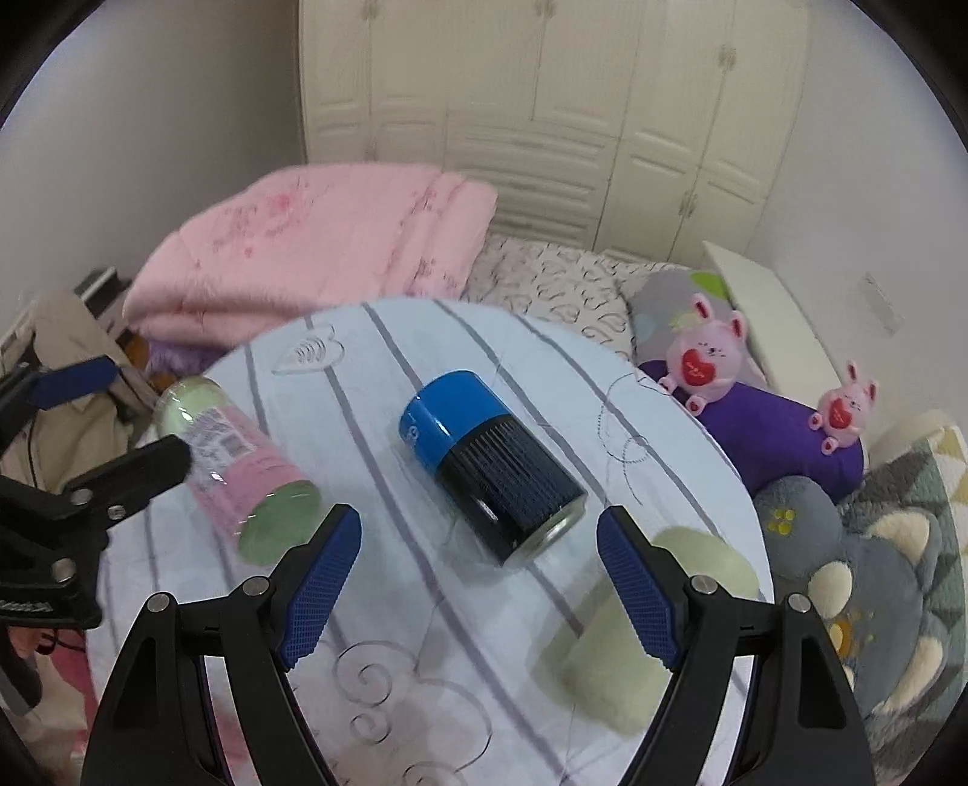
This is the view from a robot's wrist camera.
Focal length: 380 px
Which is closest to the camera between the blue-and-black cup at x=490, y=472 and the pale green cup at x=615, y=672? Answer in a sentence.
The pale green cup is nearer the lens.

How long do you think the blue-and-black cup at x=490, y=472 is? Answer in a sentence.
That's around 4.5 inches.

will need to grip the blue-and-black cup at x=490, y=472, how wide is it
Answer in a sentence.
It's about 2.3 inches across.

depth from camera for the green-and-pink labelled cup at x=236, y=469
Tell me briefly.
Maybe 6.8 inches.

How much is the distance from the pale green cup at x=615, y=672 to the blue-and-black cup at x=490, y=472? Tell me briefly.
Somewhere around 4.7 inches.

